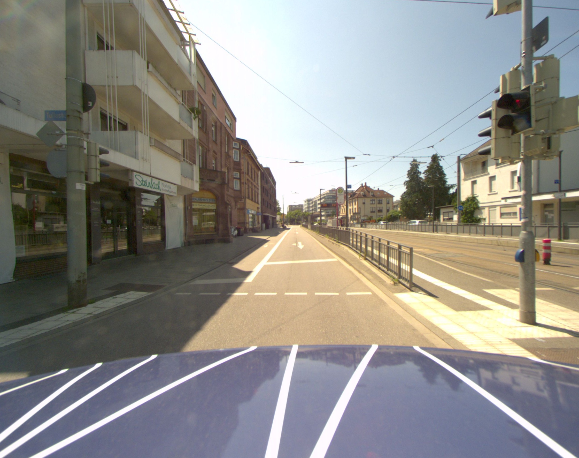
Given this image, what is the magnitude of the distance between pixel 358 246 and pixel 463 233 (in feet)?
49.3

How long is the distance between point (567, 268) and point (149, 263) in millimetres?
15031

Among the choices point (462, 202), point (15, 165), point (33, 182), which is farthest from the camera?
point (462, 202)

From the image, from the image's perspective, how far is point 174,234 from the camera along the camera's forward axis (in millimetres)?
14083

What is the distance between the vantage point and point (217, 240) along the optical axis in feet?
58.7

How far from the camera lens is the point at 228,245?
17.2 meters

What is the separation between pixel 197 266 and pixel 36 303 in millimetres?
4690

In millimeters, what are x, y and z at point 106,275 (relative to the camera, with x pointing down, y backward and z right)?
(1495, -7692, -5839)

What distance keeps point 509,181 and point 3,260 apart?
38807 millimetres

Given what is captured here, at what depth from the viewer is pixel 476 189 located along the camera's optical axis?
3163 cm

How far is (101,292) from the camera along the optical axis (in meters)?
6.06

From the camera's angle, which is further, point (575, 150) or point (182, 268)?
point (575, 150)

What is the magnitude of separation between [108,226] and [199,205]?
313 inches

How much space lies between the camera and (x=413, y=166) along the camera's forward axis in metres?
54.0

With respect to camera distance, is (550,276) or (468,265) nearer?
(550,276)

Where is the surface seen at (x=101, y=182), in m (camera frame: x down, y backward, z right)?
(-0.98, -5.06, -3.95)

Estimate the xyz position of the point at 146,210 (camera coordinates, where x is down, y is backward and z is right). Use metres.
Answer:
(-0.98, -12.64, -7.55)

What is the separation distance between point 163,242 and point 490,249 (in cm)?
1755

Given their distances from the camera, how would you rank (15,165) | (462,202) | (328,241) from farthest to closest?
(462,202)
(328,241)
(15,165)

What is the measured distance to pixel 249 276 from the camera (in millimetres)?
7909

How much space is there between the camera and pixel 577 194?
18.1 m

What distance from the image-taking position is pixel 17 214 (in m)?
6.57

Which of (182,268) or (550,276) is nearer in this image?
(550,276)
